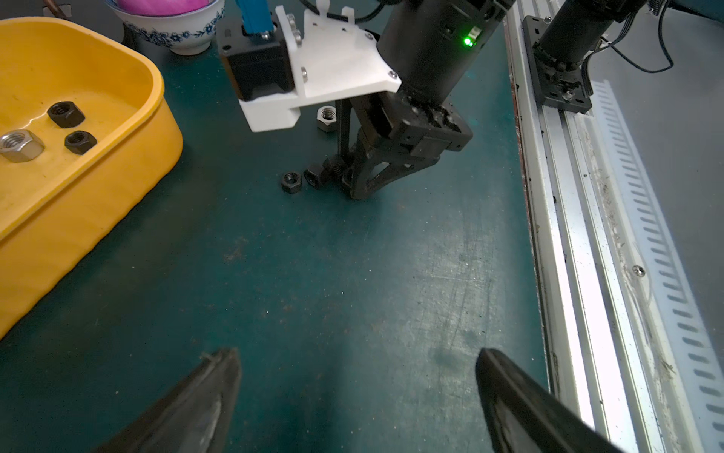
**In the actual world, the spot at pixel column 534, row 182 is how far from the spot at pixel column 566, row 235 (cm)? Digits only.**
5.9

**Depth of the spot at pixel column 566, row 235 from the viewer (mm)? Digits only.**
246

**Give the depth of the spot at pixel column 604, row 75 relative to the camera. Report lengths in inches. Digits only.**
14.8

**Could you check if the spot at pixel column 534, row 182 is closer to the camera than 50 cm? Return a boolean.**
true

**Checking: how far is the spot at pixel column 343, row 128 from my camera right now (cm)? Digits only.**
20.4

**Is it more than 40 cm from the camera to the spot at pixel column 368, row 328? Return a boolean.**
false

